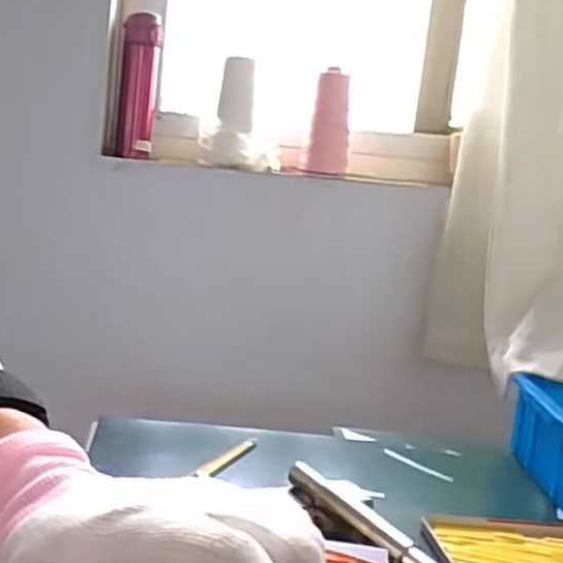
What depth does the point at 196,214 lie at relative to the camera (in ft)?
3.88

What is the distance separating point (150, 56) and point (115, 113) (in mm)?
108

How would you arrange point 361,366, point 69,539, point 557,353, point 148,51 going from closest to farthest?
point 69,539 → point 557,353 → point 148,51 → point 361,366

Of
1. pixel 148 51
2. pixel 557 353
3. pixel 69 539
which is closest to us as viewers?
pixel 69 539

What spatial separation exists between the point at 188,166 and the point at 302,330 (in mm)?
330

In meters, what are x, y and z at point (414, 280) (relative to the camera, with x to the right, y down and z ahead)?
(0.200, -0.002, 1.199)

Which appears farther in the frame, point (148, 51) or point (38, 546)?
point (148, 51)

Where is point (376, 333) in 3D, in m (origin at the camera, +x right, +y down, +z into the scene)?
(0.147, 0.083, 1.234)

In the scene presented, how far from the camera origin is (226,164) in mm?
1144

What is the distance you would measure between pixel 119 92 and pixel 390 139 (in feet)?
1.47

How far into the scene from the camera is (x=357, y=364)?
1.26 metres

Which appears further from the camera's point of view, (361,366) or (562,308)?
(361,366)

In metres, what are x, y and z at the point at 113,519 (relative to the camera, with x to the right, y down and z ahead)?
(-0.052, 0.073, 0.224)

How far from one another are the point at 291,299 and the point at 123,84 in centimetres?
43.5

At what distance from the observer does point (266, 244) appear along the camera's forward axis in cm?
119.7

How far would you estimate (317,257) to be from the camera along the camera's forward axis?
1209 mm

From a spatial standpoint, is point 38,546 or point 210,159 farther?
point 210,159

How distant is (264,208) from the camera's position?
117.6 centimetres

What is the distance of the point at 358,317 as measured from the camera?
1.24 metres

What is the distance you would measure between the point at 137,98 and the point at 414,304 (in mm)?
537

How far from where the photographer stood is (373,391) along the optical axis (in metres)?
1.26

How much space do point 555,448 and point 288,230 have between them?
572 mm

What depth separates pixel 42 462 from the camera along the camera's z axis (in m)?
0.28
